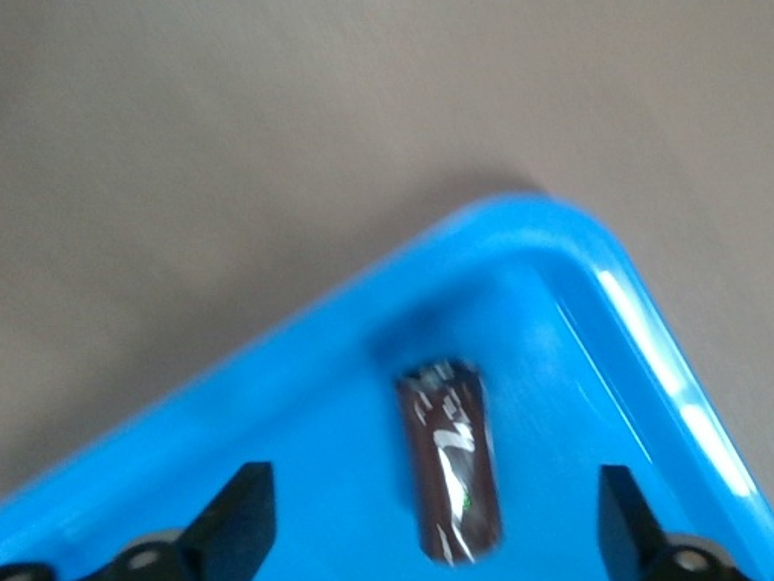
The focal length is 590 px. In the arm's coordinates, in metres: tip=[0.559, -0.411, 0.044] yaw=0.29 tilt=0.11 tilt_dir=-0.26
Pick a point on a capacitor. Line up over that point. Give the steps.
Capacitor: pixel (450, 460)
Spot straight below the gripper: (434, 461)
Error right in the image ≈ 0.005 m
Error up in the image ≈ 0.000 m
Image right, in the arm's axes = (cos(yaw), sin(yaw)) = (cos(0.29), sin(0.29)) = (0.958, 0.286)
Image up, in the arm's axes = (-sin(yaw), cos(yaw)) = (-0.286, 0.958)
Move = error right * image right + error up * image up = 0.005 * (0.958, 0.286) + 0.000 * (-0.286, 0.958) = (0.005, 0.001) m
Target = tip + move = (0.559, -0.411) + (0.005, 0.001) = (0.564, -0.410) m
Distance to move = sqrt(0.005^2 + 0.001^2) = 0.005 m
Already lined up (within 0.02 m)? 0.005 < 0.02, so yes
